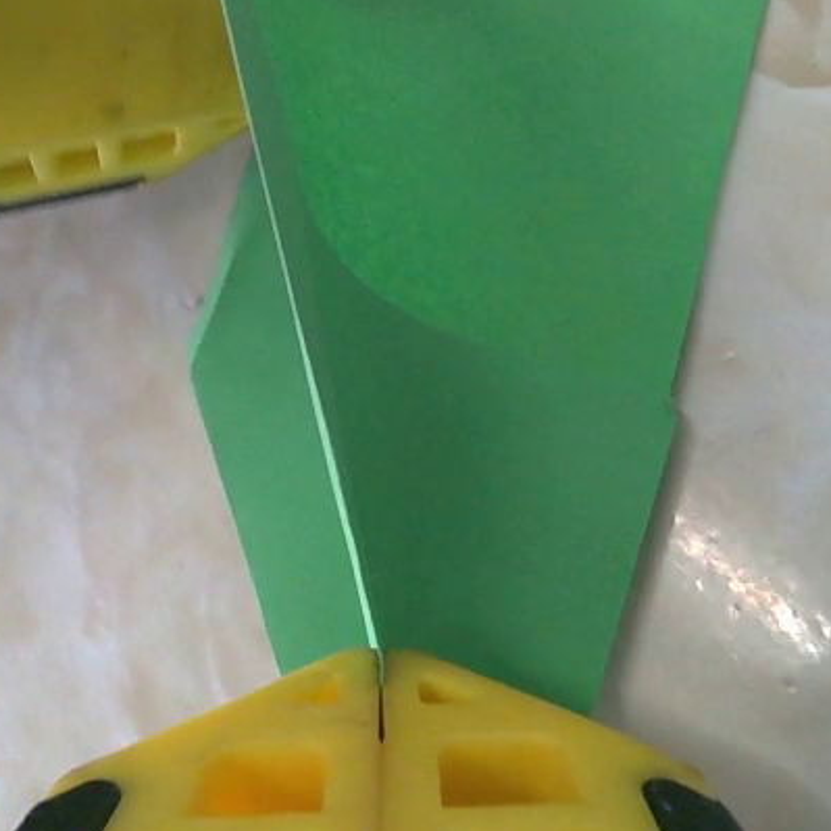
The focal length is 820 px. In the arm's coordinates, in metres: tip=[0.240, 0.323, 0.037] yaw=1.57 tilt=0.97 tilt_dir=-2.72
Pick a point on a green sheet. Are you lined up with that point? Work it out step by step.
Green sheet: pixel (498, 65)
Where the gripper would land, going straight down: (475, 701)
Error right in the picture ≈ 0.017 m
Error up in the picture ≈ 0.093 m
Picture right, in the arm's axes = (cos(yaw), sin(yaw)) = (cos(1.57), sin(1.57)) = (0.001, 1.000)
Picture up, in the arm's axes = (-sin(yaw), cos(yaw)) = (-1.000, 0.001)
Move = error right · picture right + error up · picture up = 0.017 · (0.001, 1.000) + 0.093 · (-1.000, 0.001) = (-0.093, 0.017) m
Target = tip + move = (0.240, 0.323) + (-0.093, 0.017) = (0.147, 0.340) m
Length of the move = √((-0.093)² + 0.017²) = 0.095 m
Lined up (within 0.02 m)? 0.095 ≥ 0.02, so no
